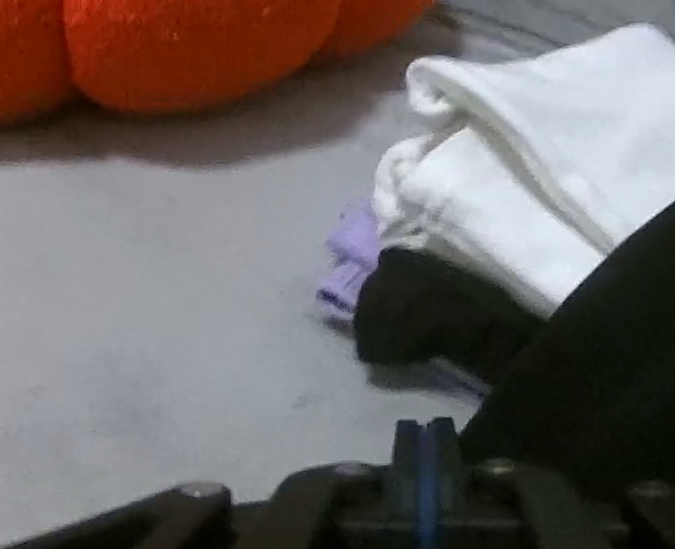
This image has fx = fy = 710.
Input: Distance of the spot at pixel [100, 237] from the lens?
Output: approx. 0.256 m
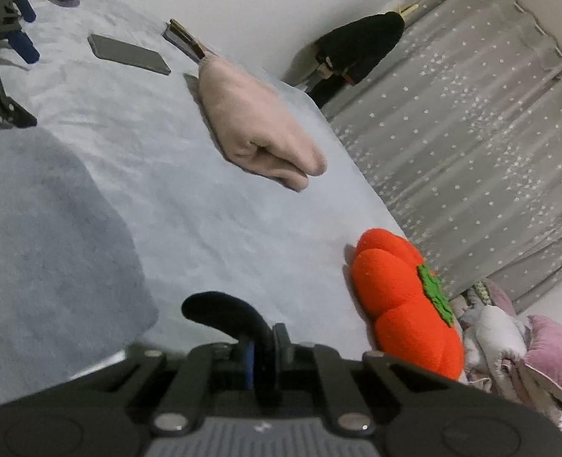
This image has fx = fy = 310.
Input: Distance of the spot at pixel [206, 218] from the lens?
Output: approx. 0.342 m
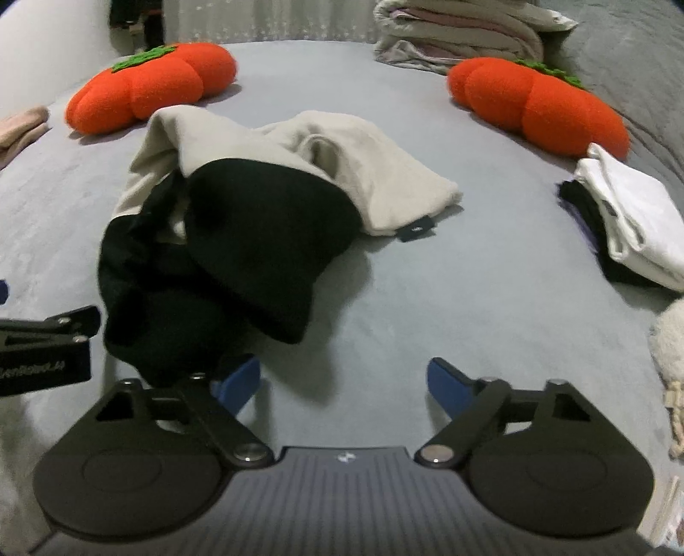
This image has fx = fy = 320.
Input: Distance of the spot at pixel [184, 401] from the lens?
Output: approx. 0.077 m
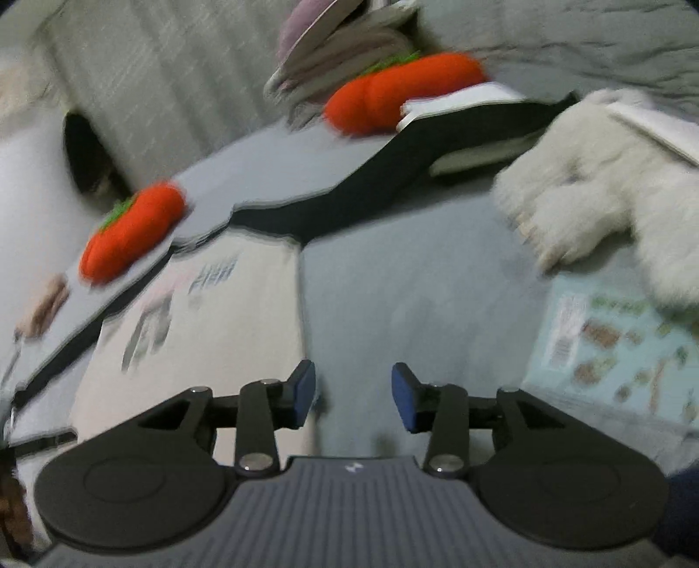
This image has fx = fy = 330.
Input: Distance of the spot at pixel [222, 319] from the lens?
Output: approx. 0.338 m
